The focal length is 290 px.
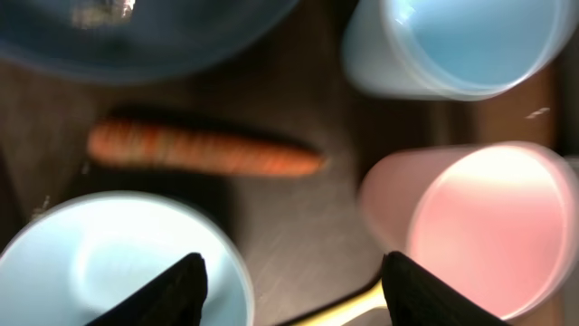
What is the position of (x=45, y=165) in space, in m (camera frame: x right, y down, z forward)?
(-0.142, 0.001, 0.167)

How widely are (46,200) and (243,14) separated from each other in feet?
0.515

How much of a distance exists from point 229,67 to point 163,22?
4.3 centimetres

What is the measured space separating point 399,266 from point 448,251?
2.39 inches

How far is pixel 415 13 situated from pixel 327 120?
0.287ft

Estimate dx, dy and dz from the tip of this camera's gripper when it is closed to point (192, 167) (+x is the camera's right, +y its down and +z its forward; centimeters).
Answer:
(-5.4, -3.2, 6.7)

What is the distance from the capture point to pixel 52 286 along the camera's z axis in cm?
15.2

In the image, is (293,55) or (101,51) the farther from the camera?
(293,55)

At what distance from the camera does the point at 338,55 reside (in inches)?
7.29

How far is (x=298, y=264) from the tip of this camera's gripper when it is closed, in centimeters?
10.7

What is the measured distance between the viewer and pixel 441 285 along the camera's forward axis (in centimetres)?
6.3

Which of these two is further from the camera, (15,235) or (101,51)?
(15,235)

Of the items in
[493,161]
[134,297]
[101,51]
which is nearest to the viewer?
[134,297]

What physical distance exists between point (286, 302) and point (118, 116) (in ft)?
0.519

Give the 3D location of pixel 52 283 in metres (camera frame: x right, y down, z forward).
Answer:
(-0.125, 0.063, 0.152)

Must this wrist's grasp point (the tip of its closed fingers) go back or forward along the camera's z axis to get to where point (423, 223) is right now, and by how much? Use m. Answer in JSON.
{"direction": "forward", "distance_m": 0.021}

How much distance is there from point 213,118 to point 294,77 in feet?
0.184

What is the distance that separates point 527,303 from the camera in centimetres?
12.0

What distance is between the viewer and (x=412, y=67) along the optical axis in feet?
0.417

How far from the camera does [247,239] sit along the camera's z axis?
190 millimetres

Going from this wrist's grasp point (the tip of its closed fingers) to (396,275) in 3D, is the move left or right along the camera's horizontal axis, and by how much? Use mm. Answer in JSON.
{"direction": "right", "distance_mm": 28}

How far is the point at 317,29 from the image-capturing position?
18.2 centimetres

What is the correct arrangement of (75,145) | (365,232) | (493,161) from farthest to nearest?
(365,232), (75,145), (493,161)

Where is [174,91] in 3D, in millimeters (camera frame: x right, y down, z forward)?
(-70, -43, 173)

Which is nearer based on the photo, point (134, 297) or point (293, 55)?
point (134, 297)

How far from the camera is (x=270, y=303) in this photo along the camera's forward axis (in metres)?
0.197

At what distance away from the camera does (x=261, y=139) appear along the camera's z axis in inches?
7.24
